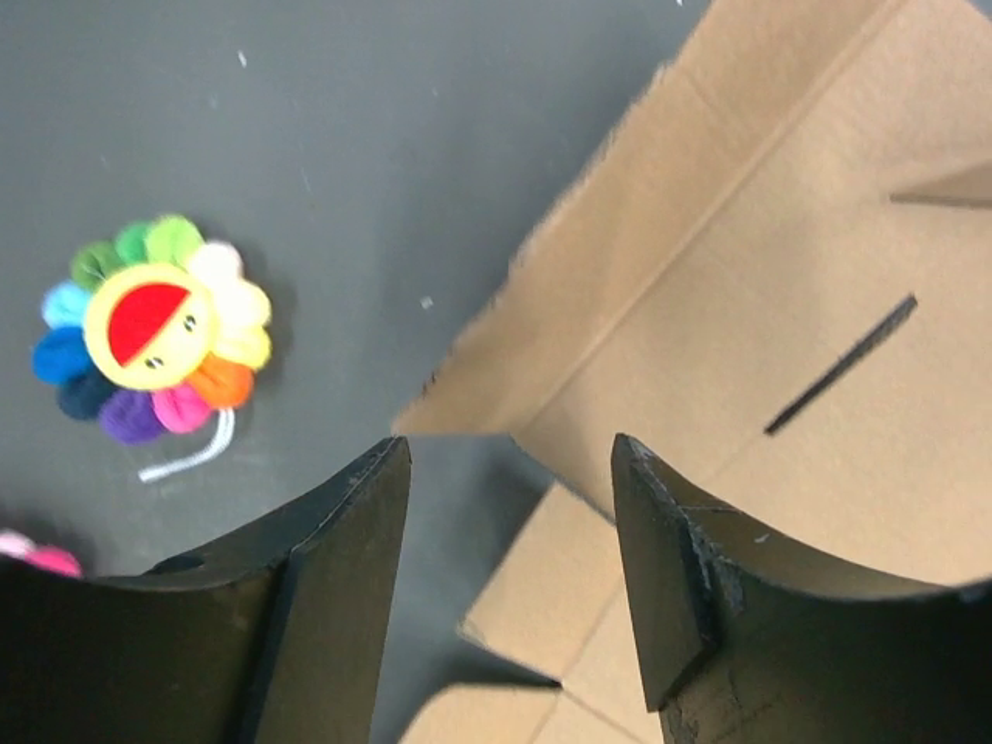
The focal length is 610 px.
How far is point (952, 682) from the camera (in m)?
0.039
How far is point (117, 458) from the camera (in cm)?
19.8
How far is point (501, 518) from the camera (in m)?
0.218
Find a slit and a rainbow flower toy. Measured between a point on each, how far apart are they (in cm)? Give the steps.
Slit: at (837, 365), depth ≈ 19.1 cm
Rainbow flower toy: at (151, 326), depth ≈ 18.4 cm
Offset in the image plane ≈ 21.5 cm
Depth offset = 19.1 - 18.4 = 0.7 cm
Total distance = sqrt(offset in the image plane^2 + depth offset^2) = sqrt(21.5^2 + 0.7^2) = 21.5 cm
